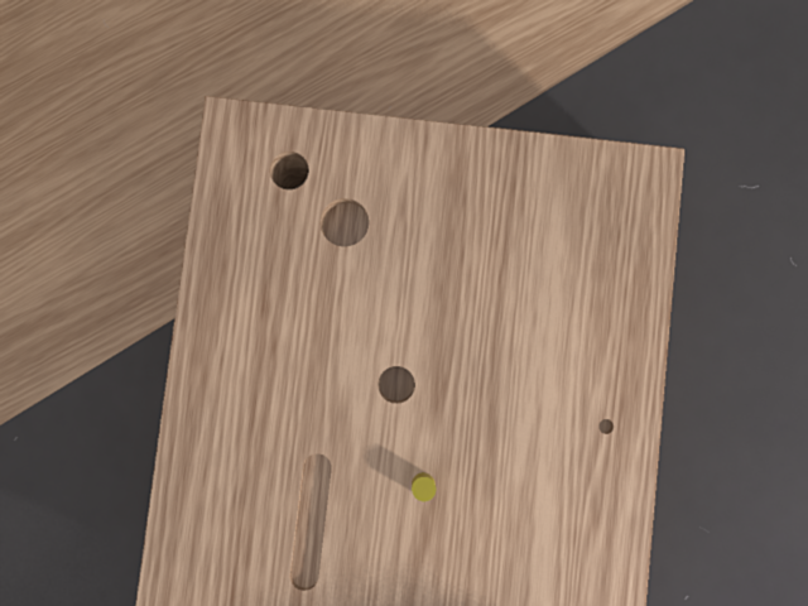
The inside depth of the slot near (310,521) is 3 millimeters.
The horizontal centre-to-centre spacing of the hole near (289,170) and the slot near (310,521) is 144 millimeters.
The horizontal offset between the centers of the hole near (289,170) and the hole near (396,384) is 99 millimeters.
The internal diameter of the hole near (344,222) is 20 millimeters.
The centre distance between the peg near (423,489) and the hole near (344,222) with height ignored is 112 millimeters.
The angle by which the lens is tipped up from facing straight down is 4 degrees.
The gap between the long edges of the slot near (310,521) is 12 millimeters.
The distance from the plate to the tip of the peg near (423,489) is 9 millimeters.
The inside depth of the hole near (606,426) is 4 millimeters.
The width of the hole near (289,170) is 16 millimeters.
